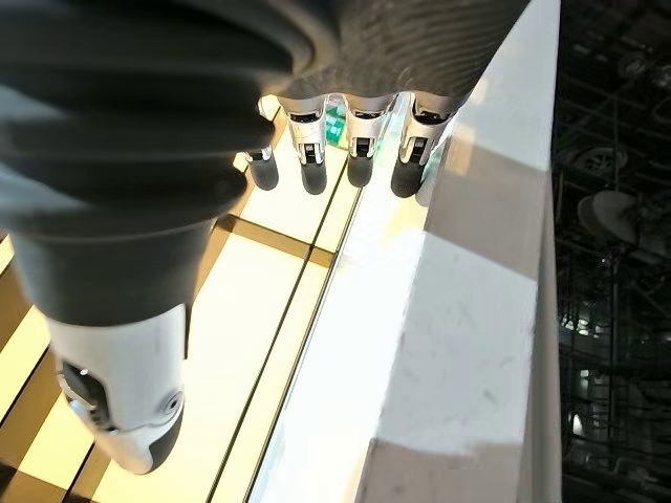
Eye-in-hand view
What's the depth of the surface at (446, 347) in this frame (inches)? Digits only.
3.7

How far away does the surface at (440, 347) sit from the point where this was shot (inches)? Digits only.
3.8

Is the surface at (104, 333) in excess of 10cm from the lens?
No

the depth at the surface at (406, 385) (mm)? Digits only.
92

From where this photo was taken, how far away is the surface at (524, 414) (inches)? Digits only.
3.4

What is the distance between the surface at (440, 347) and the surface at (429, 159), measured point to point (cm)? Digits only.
7.3

